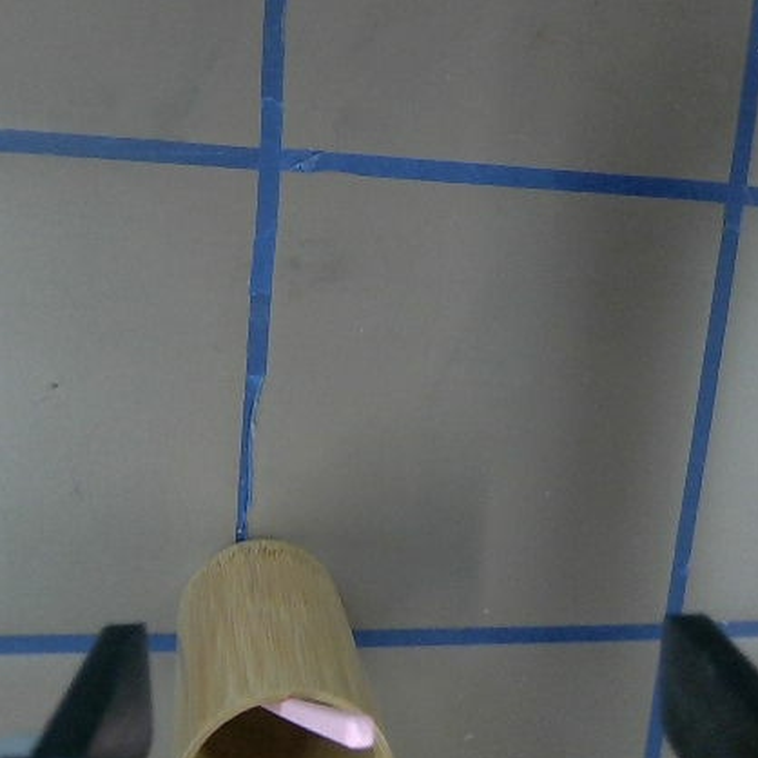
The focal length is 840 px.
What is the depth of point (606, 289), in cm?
42.2
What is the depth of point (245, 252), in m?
0.39
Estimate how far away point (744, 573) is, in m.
0.46
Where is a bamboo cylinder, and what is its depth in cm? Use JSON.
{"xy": [263, 630], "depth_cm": 33.3}
